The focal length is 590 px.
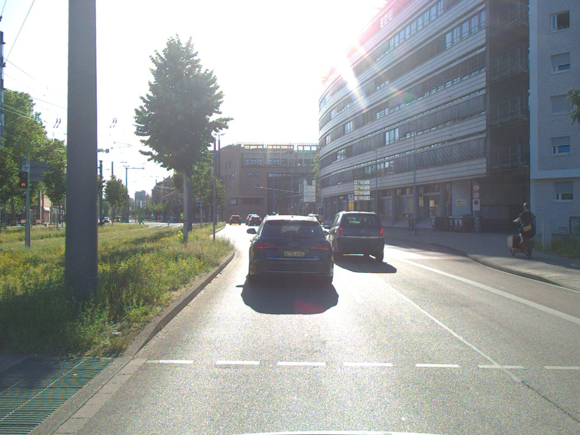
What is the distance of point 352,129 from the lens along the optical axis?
3113 inches

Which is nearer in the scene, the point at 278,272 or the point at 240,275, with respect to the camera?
the point at 278,272

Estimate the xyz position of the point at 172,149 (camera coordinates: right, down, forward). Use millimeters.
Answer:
(-3548, -1960, 17768)

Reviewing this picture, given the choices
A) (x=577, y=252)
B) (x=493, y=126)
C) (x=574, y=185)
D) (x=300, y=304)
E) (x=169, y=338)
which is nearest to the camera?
(x=169, y=338)

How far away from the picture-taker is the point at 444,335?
25.3 feet

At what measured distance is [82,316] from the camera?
25.1 feet

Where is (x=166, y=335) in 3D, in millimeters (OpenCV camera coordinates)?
(-1613, 1468, 7739)

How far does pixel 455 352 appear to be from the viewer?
6.82 metres

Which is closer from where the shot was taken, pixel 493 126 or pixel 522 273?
pixel 522 273

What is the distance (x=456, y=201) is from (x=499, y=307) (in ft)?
148

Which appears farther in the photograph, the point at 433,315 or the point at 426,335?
the point at 433,315

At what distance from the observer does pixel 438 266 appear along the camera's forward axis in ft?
61.8

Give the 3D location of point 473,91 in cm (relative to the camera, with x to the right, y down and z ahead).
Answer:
(1504, -986, 4741)

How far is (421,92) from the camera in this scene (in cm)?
5707

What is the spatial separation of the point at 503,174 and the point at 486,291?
3709 centimetres

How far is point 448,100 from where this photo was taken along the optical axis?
51.5 metres

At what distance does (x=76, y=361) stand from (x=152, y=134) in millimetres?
12648

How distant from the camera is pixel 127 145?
3811 cm

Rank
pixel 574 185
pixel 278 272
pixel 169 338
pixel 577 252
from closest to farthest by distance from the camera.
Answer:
1. pixel 169 338
2. pixel 278 272
3. pixel 577 252
4. pixel 574 185

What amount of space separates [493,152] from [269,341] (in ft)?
139

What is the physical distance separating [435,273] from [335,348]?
9705 mm

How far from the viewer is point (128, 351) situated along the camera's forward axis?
21.7ft

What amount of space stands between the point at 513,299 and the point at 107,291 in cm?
734
